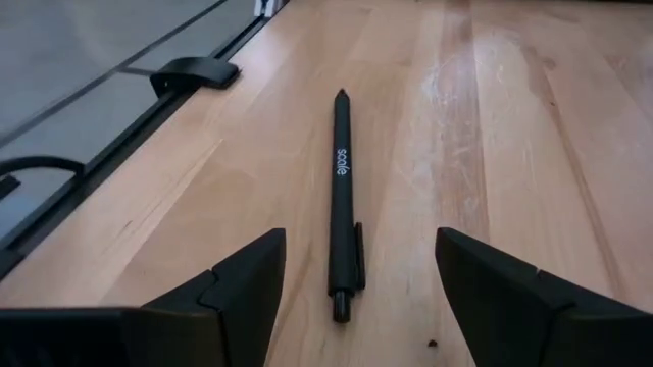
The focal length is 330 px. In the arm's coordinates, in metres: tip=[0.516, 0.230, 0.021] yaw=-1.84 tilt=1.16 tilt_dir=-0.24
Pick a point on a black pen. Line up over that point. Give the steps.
Black pen: at (345, 241)
Going straight down, the gripper lands at: (359, 270)
Error right in the image ≈ -0.004 m
Error up in the image ≈ 0.012 m
Image right, in the arm's axes = (cos(yaw), sin(yaw)) = (cos(-1.84), sin(-1.84)) = (-0.266, -0.964)
Image up, in the arm's axes = (-sin(yaw), cos(yaw)) = (0.964, -0.266)
Move = error right × image right + error up × image up = -0.004 × (-0.266, -0.964) + 0.012 × (0.964, -0.266) = (0.013, 0.001) m
New position = tip + move = (0.516, 0.230) + (0.013, 0.001) = (0.529, 0.231) m
Distance to move = √(0.013² + 0.001²) = 0.013 m
Lined up to begin with (within 0.02 m)? 0.013 < 0.02, so yes
